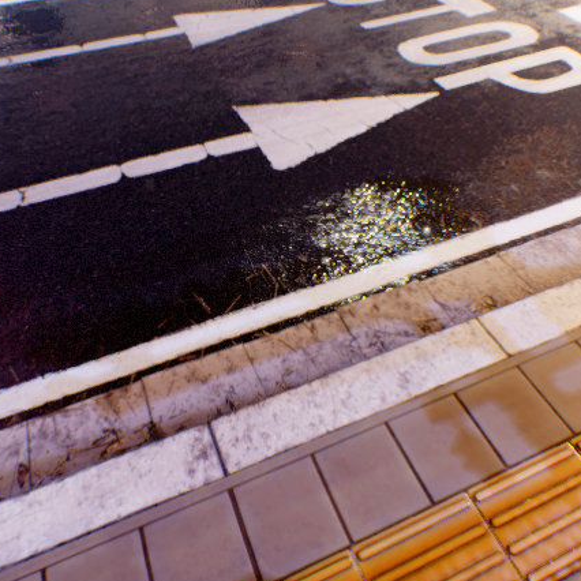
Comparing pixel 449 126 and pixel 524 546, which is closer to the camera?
pixel 524 546

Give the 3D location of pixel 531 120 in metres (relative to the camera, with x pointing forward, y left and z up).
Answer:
(3.68, -1.93, 1.40)

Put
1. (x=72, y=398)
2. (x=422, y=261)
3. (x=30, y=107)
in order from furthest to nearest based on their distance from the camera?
(x=30, y=107)
(x=422, y=261)
(x=72, y=398)

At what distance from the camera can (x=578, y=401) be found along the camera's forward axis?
208cm

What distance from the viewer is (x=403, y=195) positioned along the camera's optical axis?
307 centimetres

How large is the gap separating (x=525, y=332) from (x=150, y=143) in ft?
9.05

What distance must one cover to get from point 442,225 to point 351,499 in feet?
6.04

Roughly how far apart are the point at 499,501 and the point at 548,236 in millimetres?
1786

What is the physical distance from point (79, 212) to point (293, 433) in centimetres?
202

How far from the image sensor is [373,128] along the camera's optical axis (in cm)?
350

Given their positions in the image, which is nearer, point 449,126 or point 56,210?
point 56,210

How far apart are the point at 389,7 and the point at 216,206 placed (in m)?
3.71

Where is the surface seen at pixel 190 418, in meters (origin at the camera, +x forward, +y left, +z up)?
(2.06, 0.48, -0.59)

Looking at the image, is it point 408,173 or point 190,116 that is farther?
point 190,116

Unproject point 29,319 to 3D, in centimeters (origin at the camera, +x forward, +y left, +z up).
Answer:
(229, 145, -16)

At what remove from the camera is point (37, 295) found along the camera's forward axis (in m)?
2.38

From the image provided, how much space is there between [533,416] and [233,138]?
261 cm

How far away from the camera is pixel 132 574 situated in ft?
5.10

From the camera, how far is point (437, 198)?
121 inches

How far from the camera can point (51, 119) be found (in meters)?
3.34

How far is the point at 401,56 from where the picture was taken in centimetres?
422

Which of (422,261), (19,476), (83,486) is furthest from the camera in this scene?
(422,261)

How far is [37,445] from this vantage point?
1.93 m
